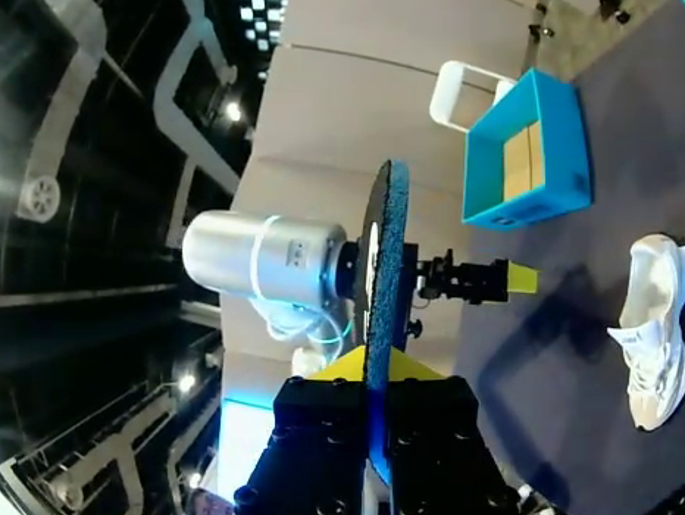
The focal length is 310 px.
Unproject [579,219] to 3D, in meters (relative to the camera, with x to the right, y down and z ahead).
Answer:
(0.496, -0.071, 0.508)

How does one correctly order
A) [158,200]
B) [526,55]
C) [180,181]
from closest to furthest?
[526,55] < [158,200] < [180,181]

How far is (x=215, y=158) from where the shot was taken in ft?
18.715

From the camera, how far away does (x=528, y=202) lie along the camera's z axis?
1.801 ft

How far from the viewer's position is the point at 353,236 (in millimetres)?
1862

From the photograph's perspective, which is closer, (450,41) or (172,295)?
(450,41)

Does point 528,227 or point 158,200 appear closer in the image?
point 528,227

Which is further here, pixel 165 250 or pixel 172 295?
pixel 172 295

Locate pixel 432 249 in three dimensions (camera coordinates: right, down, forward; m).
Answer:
(0.567, -0.048, 1.893)

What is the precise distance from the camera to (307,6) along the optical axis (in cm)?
159.4

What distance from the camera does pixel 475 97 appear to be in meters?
1.849

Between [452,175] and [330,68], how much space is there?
45.01 inches

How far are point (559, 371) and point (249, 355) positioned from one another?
1979mm

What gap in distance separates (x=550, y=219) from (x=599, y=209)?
161 mm

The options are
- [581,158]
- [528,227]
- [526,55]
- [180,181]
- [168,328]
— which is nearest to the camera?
[581,158]

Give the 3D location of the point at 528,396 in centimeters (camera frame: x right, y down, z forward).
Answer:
(42.6, 34.2, 58.4)

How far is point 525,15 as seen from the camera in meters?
1.509

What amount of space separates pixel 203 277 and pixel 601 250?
0.663 meters

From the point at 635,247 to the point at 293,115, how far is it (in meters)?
2.015

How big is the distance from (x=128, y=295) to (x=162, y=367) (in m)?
1.921

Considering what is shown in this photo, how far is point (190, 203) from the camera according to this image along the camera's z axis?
18.398 ft

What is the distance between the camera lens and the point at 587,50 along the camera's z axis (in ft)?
3.577

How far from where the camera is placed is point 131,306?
14.644ft
